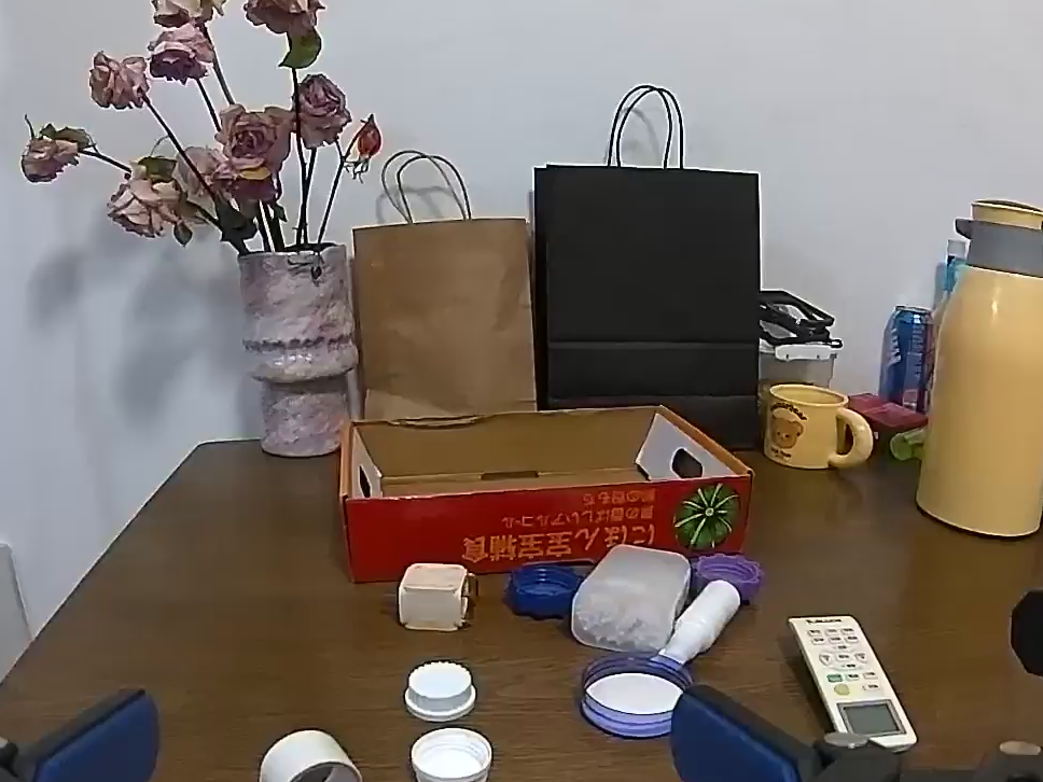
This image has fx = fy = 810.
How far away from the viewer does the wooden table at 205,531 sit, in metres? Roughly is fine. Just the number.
0.74
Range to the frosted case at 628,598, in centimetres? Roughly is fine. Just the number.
50
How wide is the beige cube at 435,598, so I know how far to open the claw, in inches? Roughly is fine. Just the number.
2
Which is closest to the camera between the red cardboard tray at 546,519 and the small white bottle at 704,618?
small white bottle
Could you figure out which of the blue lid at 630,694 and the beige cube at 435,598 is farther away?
beige cube
